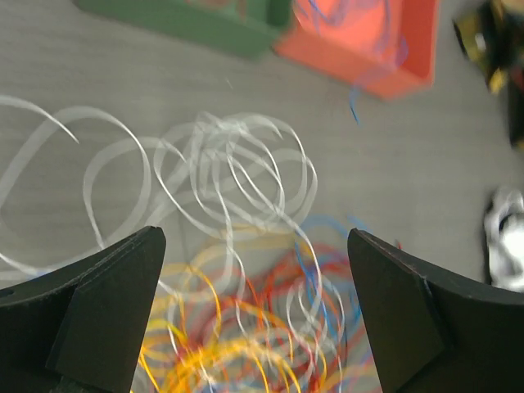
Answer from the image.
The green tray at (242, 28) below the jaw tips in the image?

No.

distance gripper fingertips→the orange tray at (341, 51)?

24.9 cm.

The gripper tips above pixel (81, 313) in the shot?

Yes.

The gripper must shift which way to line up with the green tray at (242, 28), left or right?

Left.

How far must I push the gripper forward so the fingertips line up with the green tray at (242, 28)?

20.8 cm.

